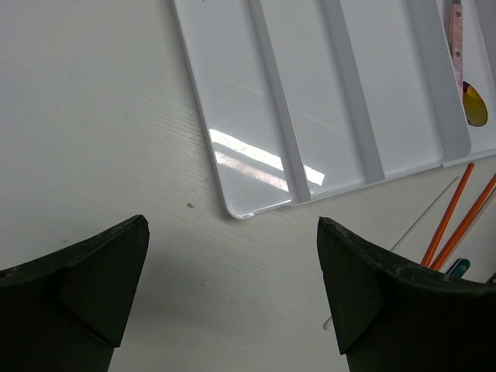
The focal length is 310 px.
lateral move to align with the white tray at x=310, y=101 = 7.6cm right
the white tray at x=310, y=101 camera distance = 32.2cm
